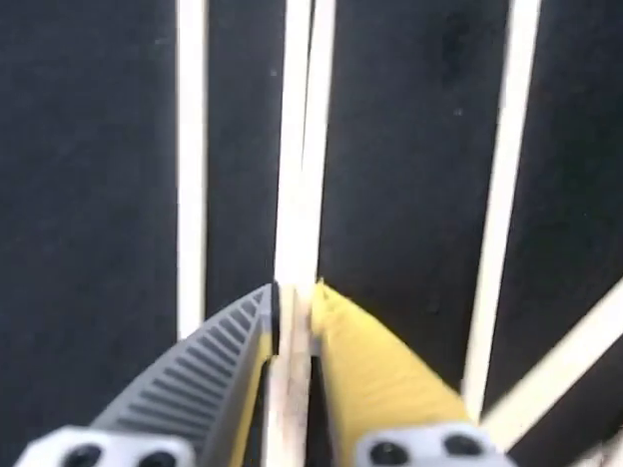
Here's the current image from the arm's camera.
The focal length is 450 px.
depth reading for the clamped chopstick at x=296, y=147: 110mm
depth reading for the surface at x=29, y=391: 120mm
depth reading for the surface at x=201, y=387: 91mm
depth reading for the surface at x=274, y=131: 109mm
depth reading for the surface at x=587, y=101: 108mm
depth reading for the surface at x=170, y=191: 111mm
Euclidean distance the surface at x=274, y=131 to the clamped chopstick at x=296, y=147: 6mm
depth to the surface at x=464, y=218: 115mm
